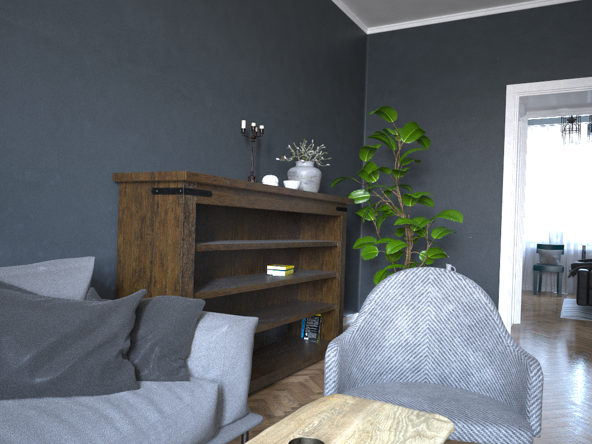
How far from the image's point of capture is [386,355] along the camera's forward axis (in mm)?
1826

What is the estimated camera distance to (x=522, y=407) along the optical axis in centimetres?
153

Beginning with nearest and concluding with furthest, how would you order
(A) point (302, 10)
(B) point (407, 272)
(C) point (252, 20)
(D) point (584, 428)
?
(B) point (407, 272), (D) point (584, 428), (C) point (252, 20), (A) point (302, 10)

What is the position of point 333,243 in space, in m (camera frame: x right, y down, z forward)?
(0.27, 0.09, 3.77)

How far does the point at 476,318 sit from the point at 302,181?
1963mm

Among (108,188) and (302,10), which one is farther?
(302,10)

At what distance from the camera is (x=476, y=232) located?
187 inches

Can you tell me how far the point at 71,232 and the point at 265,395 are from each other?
1363mm

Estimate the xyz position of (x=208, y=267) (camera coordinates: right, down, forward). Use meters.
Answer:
(-0.52, 0.22, 3.05)

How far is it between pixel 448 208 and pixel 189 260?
3.21 meters

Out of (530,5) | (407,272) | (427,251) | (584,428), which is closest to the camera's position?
(407,272)

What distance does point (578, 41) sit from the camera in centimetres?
436

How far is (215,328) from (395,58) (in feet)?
13.4

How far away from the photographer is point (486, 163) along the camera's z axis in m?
4.70

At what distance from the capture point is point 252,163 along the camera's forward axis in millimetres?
3258

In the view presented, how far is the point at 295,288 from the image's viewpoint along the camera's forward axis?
4009 millimetres

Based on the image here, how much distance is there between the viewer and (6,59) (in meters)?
1.98

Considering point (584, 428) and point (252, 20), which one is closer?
point (584, 428)

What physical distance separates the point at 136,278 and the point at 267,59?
197cm

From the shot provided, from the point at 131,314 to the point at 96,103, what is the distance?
118 cm

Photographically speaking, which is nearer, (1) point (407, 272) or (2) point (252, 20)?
(1) point (407, 272)

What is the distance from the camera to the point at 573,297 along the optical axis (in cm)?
788

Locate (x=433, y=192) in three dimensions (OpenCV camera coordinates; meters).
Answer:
(1.32, -0.36, 4.93)
